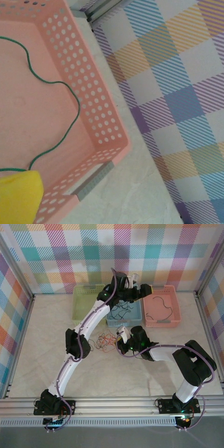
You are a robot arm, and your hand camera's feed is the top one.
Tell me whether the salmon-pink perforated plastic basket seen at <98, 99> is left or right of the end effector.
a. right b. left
b
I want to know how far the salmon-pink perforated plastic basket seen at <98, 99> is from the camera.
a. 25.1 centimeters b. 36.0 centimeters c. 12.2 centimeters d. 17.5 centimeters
b
